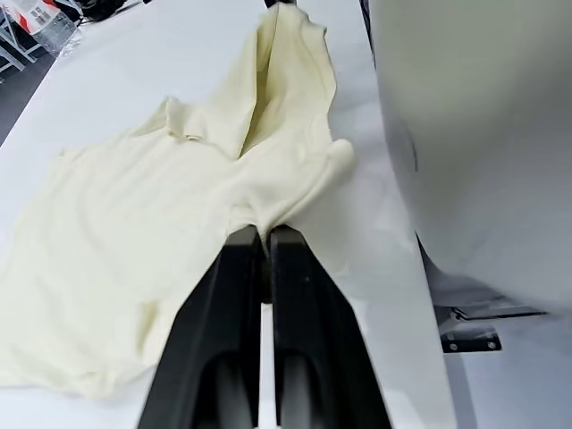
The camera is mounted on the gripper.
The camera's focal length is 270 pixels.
closer to camera (point (565, 56) vs point (80, 406))	point (565, 56)
point (33, 339) to point (80, 406) dist	0.083 m
spatial distance point (429, 315) to point (176, 109)	0.310 m
camera range to point (33, 339)	0.230 m
measured depth of point (18, 259)	0.291 m
point (176, 109) observed depth	0.303 m
distance camera to point (429, 315)	0.156 m
